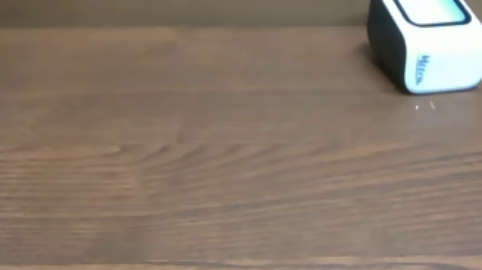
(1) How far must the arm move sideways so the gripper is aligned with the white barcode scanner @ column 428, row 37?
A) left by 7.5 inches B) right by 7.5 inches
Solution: B)
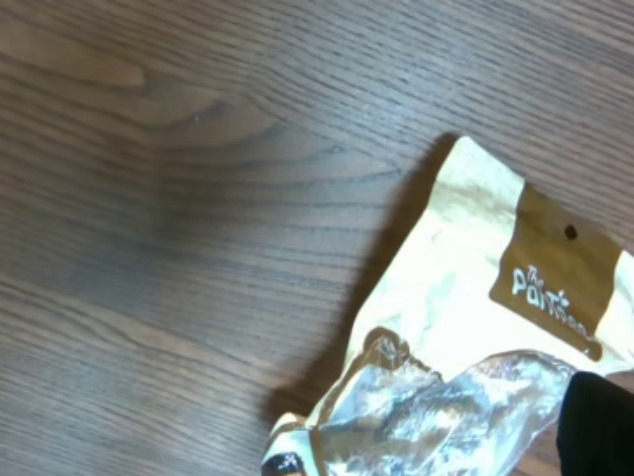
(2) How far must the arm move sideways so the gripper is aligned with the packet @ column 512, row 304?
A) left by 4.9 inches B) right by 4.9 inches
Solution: B)
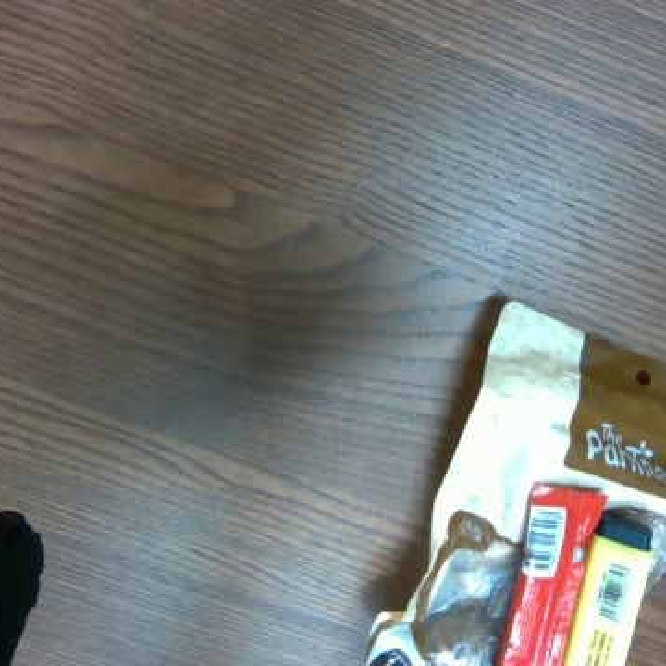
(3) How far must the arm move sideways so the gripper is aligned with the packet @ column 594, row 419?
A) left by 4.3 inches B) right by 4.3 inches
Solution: B)
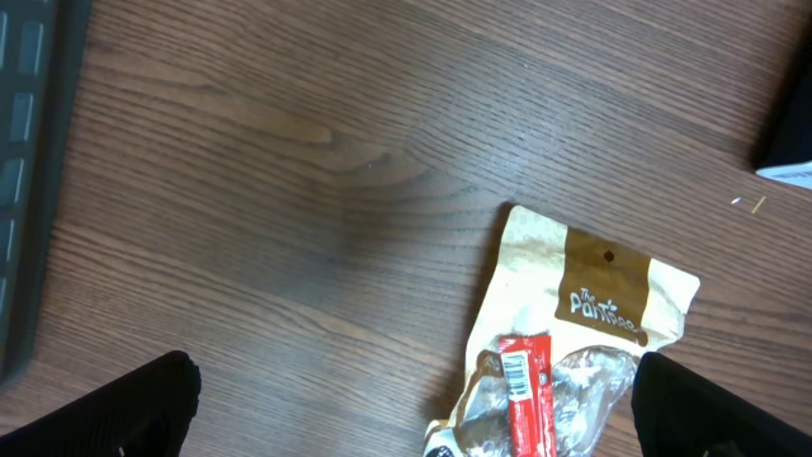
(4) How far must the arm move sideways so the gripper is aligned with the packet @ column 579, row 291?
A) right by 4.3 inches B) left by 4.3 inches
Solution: A)
